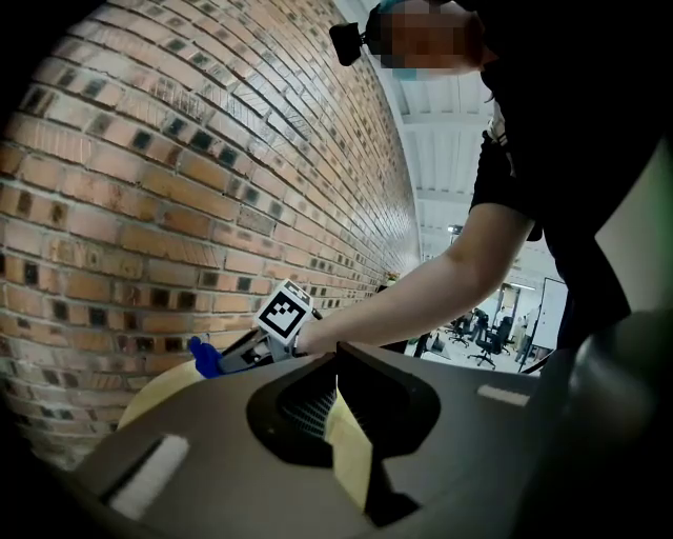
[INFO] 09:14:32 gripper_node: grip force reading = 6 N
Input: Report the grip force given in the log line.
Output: The grip force reading is 6 N.
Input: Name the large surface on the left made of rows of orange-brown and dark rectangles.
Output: a brick wall
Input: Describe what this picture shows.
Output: A fisheye view over a dark gripper shows a person in black reaching out with a device bearing a black-and-white marker, beside a brick wall with an office area behind.
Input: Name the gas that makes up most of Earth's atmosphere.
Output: nitrogen
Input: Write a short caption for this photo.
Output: Gripper's-eye view beside a brick wall
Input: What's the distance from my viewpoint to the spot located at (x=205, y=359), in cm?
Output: 18.9 cm
